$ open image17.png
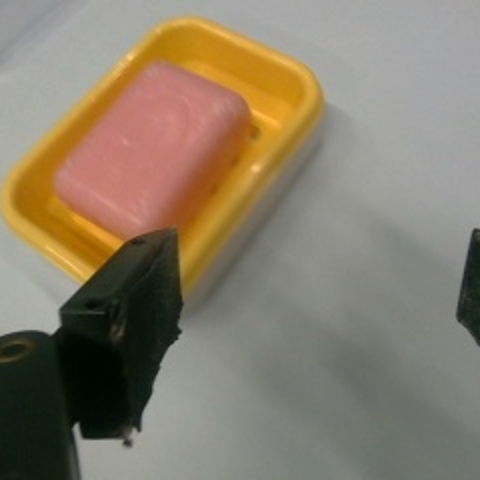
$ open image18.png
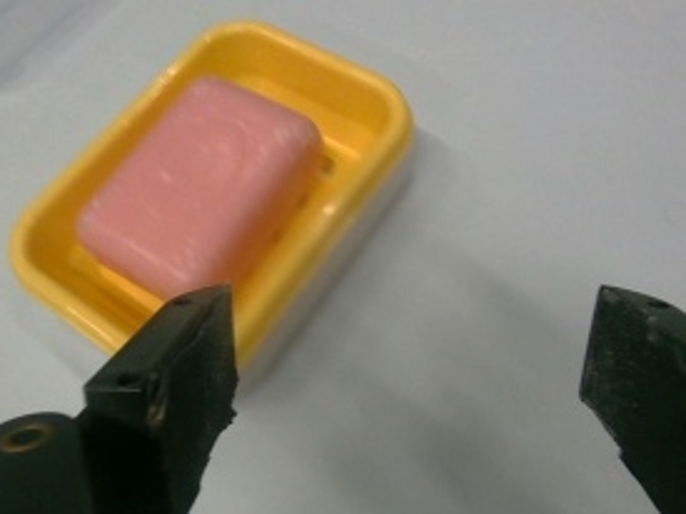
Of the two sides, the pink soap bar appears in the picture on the left.
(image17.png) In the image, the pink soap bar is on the left.
